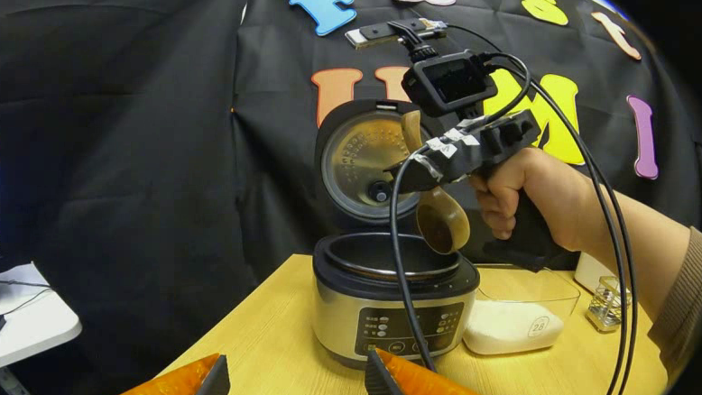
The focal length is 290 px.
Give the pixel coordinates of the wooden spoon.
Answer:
(444, 224)

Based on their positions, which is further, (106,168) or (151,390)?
(106,168)

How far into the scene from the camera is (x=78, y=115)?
0.473m

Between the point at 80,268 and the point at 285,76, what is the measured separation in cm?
90.0

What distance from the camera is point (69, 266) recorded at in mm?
471

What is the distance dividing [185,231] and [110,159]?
337 mm

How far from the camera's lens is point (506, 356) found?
0.304 metres

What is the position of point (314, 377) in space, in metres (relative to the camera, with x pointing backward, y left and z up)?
(-0.273, 0.035, -0.239)

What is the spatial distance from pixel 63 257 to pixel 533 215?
96.3 cm

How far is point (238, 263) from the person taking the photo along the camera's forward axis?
862 millimetres

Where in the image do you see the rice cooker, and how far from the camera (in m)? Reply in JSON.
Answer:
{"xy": [393, 320], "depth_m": 0.260}

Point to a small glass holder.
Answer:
(606, 306)

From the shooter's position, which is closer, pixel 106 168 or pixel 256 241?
pixel 106 168

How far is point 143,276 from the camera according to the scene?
0.631 metres

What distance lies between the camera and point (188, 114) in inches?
28.61

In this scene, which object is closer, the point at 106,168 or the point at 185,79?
the point at 106,168

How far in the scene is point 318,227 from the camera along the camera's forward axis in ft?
2.782

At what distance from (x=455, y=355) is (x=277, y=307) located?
316mm

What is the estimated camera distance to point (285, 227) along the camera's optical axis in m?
0.872

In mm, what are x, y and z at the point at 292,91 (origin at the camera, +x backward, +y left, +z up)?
(-822, 164, 379)
